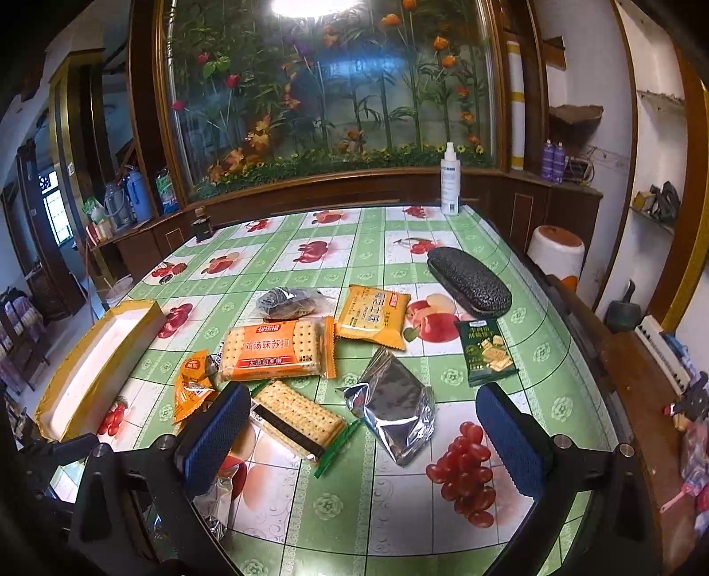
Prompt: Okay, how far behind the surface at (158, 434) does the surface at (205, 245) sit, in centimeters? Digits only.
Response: 42.0

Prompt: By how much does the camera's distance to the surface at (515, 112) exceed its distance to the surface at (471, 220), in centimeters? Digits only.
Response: 48.1

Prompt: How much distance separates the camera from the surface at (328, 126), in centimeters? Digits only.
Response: 113.2

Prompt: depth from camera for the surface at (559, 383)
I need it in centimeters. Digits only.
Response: 18.9

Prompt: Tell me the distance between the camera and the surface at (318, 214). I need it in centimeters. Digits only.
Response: 65.9

